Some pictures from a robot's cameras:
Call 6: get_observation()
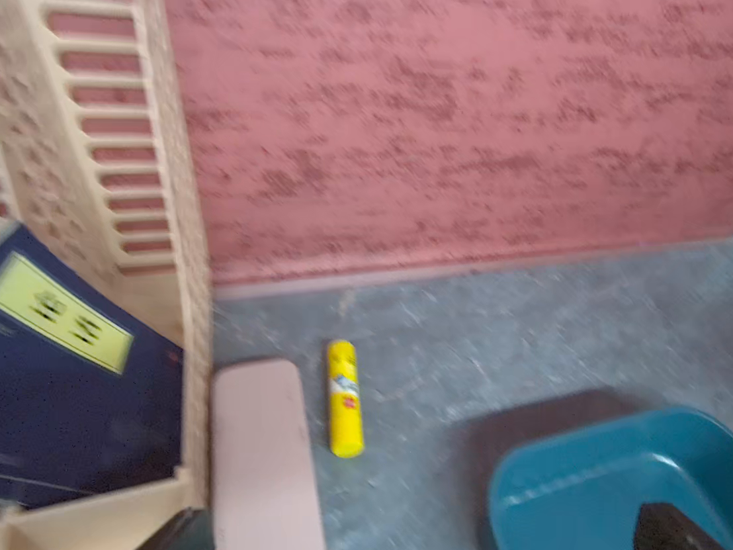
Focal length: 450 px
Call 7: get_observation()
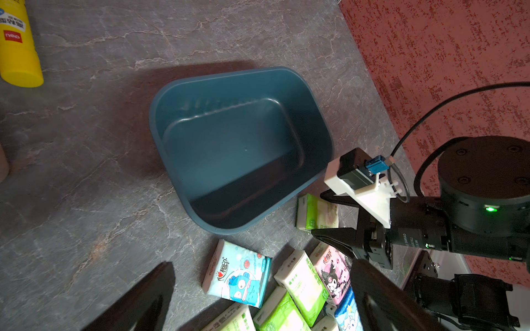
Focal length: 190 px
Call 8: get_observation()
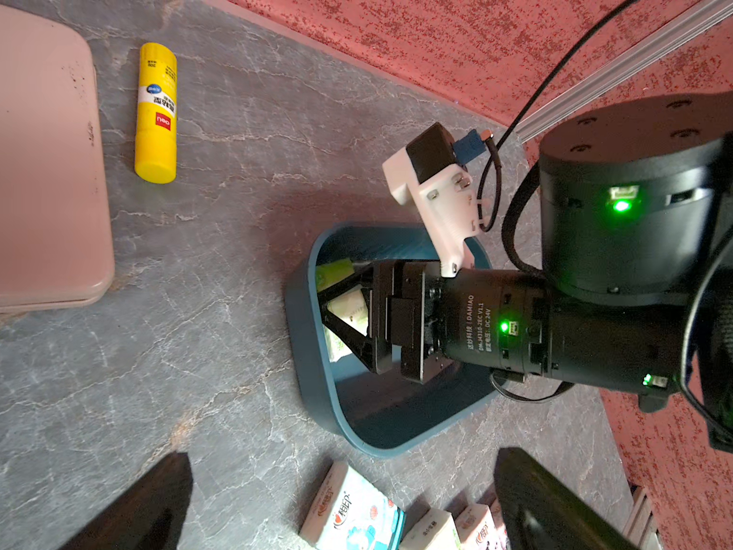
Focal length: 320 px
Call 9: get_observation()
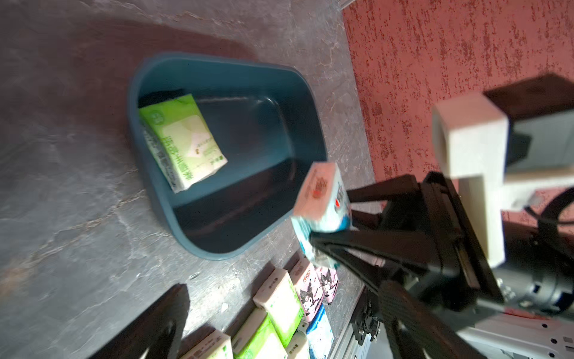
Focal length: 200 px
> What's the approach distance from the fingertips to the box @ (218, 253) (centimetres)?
5.9
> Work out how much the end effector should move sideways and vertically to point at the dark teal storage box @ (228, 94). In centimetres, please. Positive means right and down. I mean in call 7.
-4.8, -5.1
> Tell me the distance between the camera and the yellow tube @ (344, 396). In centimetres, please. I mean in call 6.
38.4
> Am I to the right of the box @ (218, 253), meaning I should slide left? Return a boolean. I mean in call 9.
true
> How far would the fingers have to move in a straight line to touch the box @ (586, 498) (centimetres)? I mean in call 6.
34.7
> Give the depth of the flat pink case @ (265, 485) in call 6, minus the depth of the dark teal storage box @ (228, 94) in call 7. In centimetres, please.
5.2
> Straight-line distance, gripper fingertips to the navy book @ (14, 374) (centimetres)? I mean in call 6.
27.3
